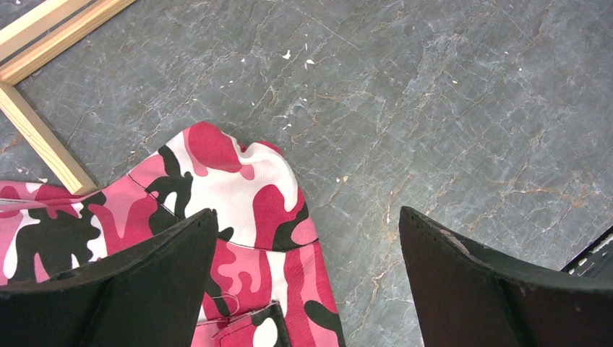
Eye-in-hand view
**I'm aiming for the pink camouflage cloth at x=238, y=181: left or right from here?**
Left.

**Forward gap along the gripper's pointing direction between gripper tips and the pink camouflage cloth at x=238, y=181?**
Something like 91 mm.

